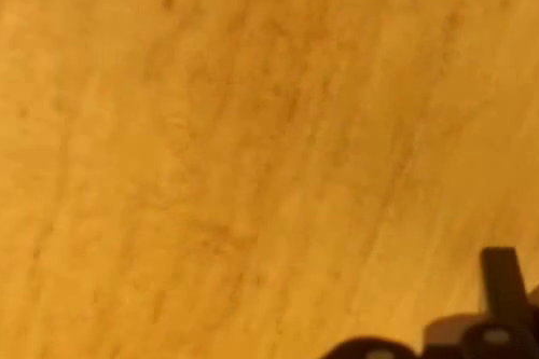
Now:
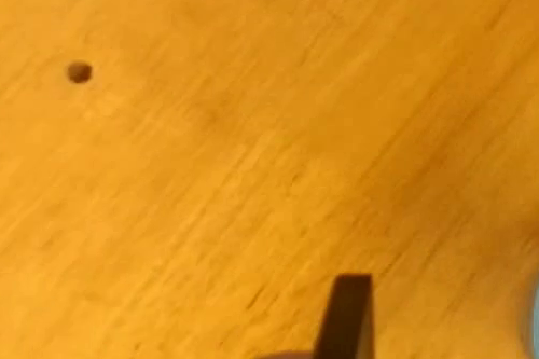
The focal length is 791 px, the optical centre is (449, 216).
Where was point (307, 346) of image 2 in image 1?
[278, 46]
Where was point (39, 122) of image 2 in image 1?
out of view
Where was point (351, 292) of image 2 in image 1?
on the gripper
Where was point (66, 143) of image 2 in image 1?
out of view
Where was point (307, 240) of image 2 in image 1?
out of view
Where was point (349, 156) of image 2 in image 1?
out of view
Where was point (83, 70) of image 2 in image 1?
out of view
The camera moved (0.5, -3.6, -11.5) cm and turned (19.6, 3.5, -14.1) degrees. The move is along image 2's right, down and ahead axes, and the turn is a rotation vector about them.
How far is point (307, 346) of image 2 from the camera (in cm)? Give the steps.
In image 1: (278, 46)
Lens distortion: small
With the camera's turn undone = (278, 46) rotated by (-19.6, -3.5, 14.1) degrees = (245, 274)
Parallax in y = 274 − 346 = -72 px
Pixels from centre = 274 − 216 = 58 px
Depth = (focal length × move down − pixels from centre × move ahead) ÷ parallax = (791 × (-3.6) − 58 × (-11.5)) ÷ (-72) = (-2847.6 − (-667)) ÷ (-72) = -2180.6 ÷ (-72) = 30.3 cm
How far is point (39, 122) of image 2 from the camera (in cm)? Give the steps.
In image 1: out of view, so can't triangulate
Depth ≈ 30.5 cm
